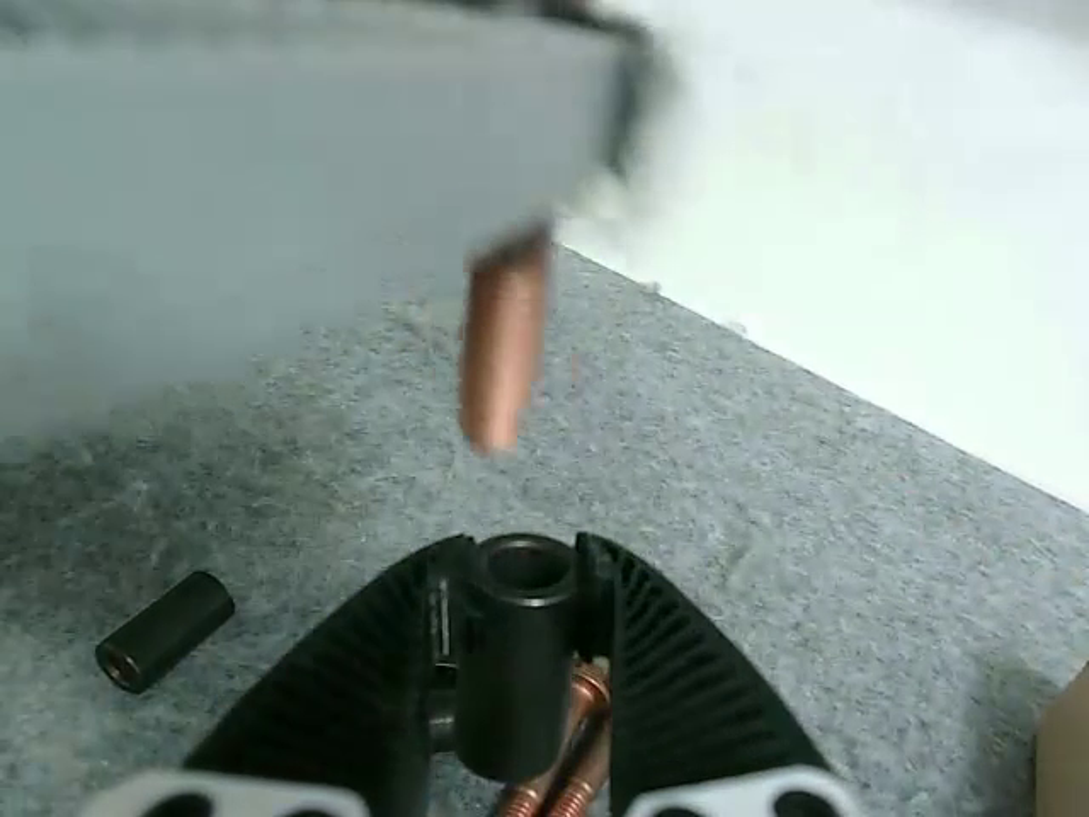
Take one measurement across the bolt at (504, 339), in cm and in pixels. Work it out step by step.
Physical size ≈ 1.0 cm
Endpoints: (461, 334), (542, 345)
Size in pixels = √((542 − 461)² + (345 − 334)²) = 82 px
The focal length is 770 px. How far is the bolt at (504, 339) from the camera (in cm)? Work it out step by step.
Depth = focal length × physical size ÷ size in pixels = 770 × 1.0 ÷ 82 = 9.4 cm
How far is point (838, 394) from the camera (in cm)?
45.8
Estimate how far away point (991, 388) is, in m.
0.424
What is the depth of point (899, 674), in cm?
28.6
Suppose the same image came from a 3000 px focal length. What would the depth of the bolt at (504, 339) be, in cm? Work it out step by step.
Depth = focal length × physical size ÷ size in pixels = 3000 × 1.0 ÷ 82 = 36.6 cm
